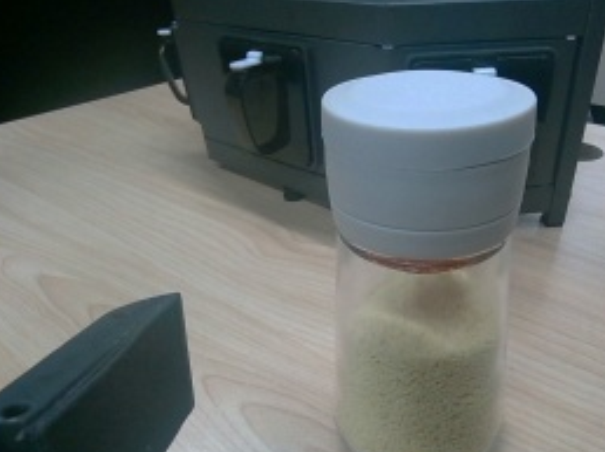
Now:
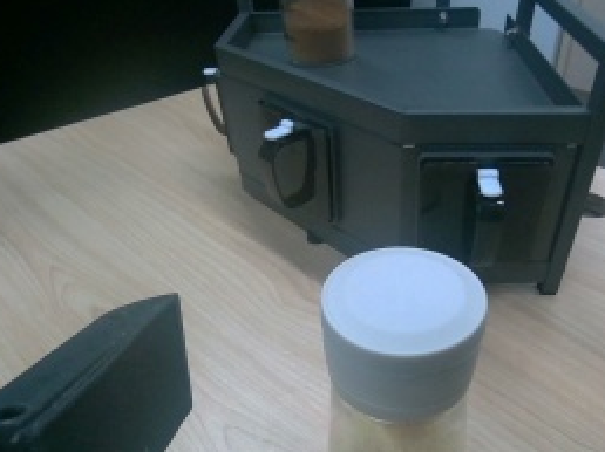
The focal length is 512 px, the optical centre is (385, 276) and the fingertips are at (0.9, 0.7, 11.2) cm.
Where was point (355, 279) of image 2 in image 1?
[362, 88]
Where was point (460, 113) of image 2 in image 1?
[450, 3]
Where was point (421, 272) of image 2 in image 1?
[442, 80]
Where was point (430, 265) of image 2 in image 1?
[453, 75]
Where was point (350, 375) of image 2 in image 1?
[365, 193]
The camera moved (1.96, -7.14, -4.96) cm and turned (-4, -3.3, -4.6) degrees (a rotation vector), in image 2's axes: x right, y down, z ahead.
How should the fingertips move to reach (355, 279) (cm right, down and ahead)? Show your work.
Match in image 1: (362, 88)
Lens distortion: small
Corrected for the turn = (362, 88) rotated by (4, 3.3, 4.6) degrees = (408, 46)
Parallax in y = 46 - 279 = -233 px
Pixels from centre = 46 - 276 = -230 px
Depth = (focal length * move down - pixels from centre * move ahead) / parallax = (512 * (-7.14) - (-230) * (-4.96)) / (-233) = (-3655.68 - 1140.8) / (-233) = -4796.48 / (-233) = 20.6 cm
Right of the camera = (x - centre x) * depth / focal length = (355 - 385) * 20.6 / 512 = -1.2 cm
Down from the camera = (y - centre y) * depth / focal length = (279 - 276) * 20.6 / 512 = 0.1 cm
From the fingertips = (right, down, depth) - fingertips = (-1.2, 0.1, 20.6) - (0.9, 0.7, 11.2) = (-2.1, -0.6, 9.4) cm
Would the fingertips close on that exact spot? no
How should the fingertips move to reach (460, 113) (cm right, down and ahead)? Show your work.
Match in image 1: (450, 3)
Lens distortion: small
Corrected for the turn = (450, 3) rotated by (4, 3.3, 4.6) degrees = (508, -40)
Parallax in y = -40 - 113 = -153 px
Pixels from centre = -40 - 276 = -316 px
Depth = (focal length * move down - pixels from centre * move ahead) / parallax = (512 * (-7.14) - (-316) * (-4.96)) / (-153) = (-3655.68 - 1567.36) / (-153) = -5223.04 / (-153) = 34.1 cm
Right of the camera = (x - centre x) * depth / focal length = (460 - 385) * 34.1 / 512 = 5.0 cm
Down from the camera = (y - centre y) * depth / focal length = (113 - 276) * 34.1 / 512 = -10.9 cm
From the fingertips = (right, down, depth) - fingertips = (5.0, -10.9, 34.1) - (0.9, 0.7, 11.2) = (4.1, -11.6, 22.9) cm
Would the fingertips close on that exact spot? no
